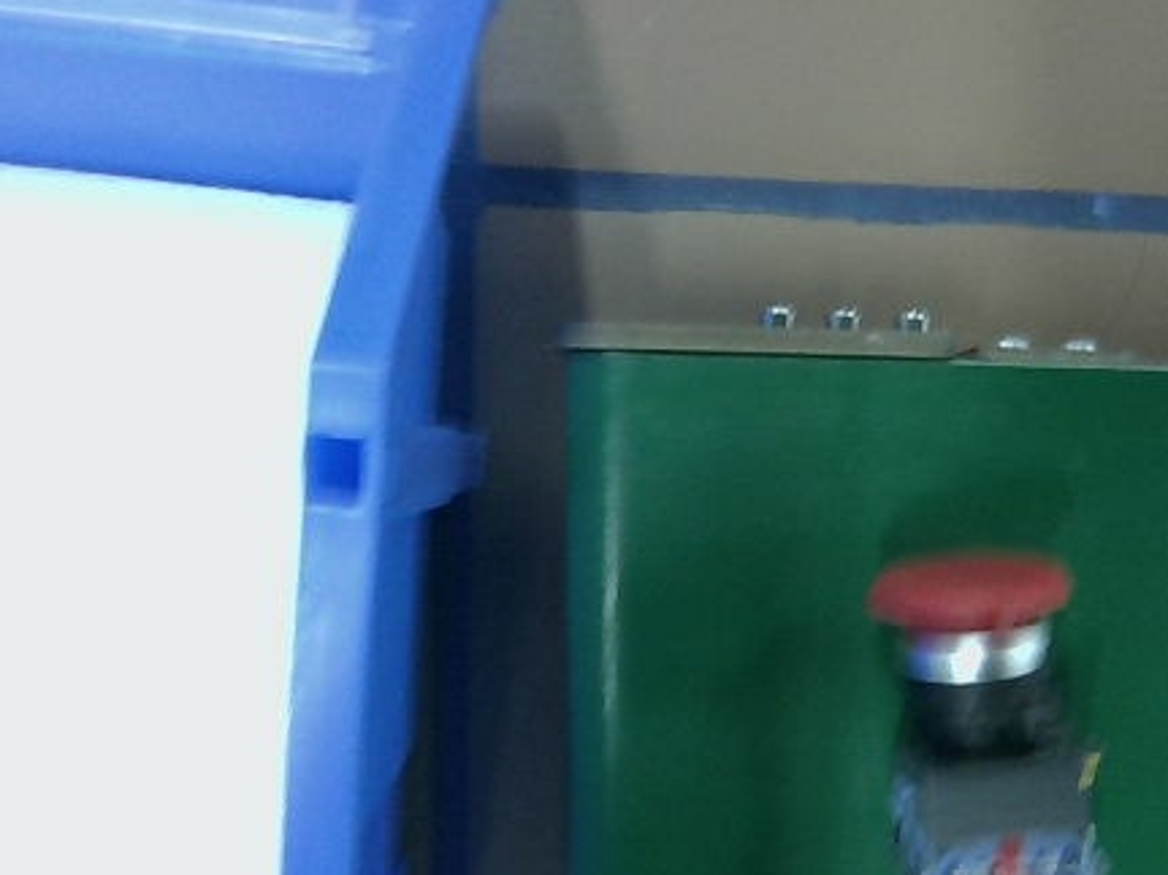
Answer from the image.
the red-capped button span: 1.6 inches.
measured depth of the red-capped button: 10.0 inches.
